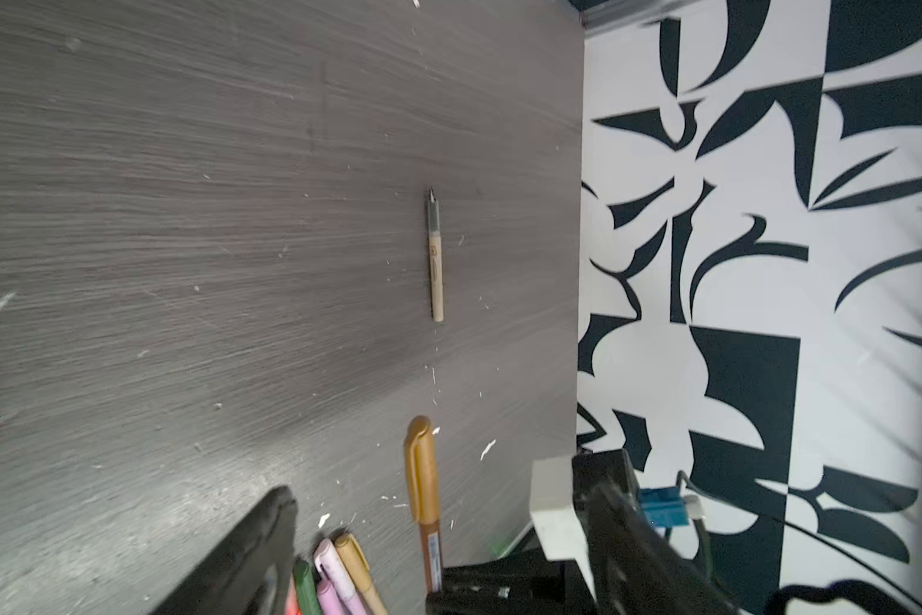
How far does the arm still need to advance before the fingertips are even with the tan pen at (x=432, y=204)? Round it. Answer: 31 cm
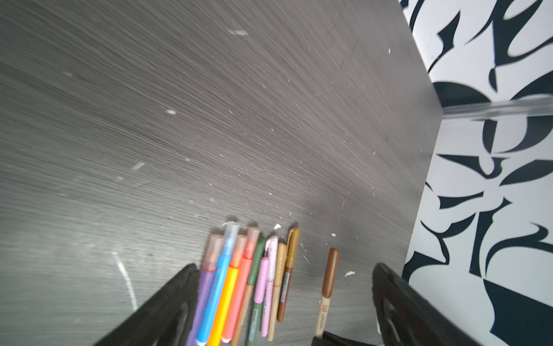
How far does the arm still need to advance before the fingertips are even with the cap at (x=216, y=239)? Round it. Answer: 10 cm
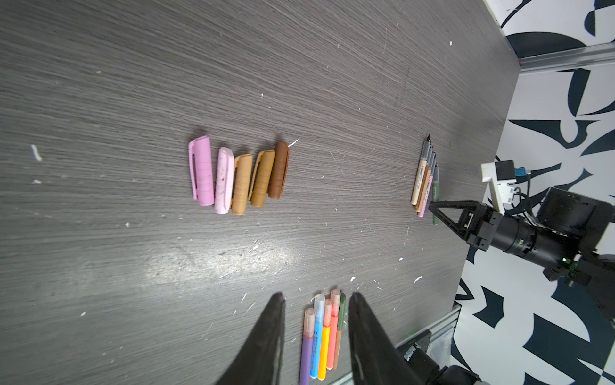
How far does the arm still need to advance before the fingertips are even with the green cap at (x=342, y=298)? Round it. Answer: 17 cm
